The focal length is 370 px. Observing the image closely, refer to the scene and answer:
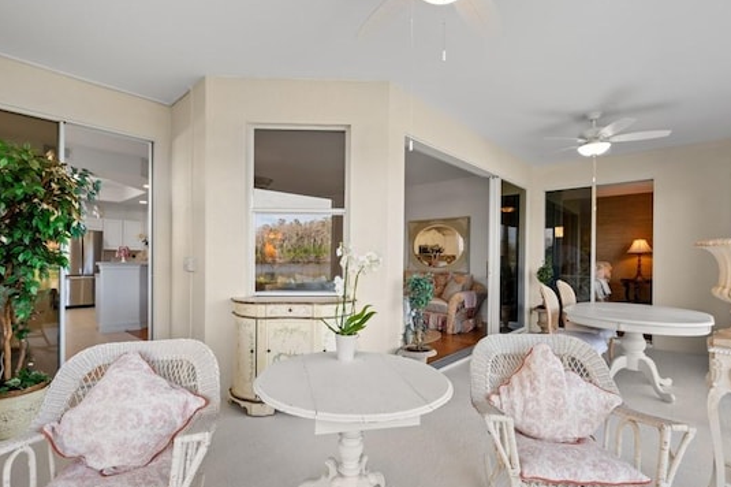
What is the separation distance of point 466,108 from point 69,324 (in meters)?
4.15

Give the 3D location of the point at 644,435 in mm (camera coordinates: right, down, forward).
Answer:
(1911, 1323, 2508)

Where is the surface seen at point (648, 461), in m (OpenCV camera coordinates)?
(1.69, 1.31, 2.17)

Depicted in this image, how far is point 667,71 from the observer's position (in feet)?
10.0

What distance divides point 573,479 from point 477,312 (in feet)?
15.2

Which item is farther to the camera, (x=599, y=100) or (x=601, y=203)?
(x=601, y=203)

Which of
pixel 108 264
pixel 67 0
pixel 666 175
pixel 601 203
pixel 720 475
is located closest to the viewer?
pixel 720 475

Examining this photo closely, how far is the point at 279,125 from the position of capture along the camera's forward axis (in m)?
3.21

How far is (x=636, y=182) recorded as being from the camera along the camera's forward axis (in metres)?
5.28

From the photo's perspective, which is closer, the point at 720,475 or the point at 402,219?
the point at 720,475

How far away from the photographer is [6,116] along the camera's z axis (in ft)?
9.31

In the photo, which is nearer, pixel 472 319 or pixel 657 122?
pixel 657 122

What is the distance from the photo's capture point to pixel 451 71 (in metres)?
3.07

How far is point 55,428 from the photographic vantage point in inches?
53.1

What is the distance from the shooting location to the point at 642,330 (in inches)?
112

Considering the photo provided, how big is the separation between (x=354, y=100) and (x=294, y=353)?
215cm

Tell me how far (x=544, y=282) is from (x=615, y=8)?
416cm

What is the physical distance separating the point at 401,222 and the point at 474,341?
275 centimetres

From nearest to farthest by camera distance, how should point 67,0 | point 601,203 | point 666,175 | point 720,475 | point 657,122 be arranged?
point 720,475, point 67,0, point 657,122, point 666,175, point 601,203

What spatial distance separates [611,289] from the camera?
590cm

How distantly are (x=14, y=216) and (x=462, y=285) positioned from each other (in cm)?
532

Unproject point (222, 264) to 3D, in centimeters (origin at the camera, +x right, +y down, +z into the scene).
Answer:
(-121, 19, 308)

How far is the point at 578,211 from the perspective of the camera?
571 cm
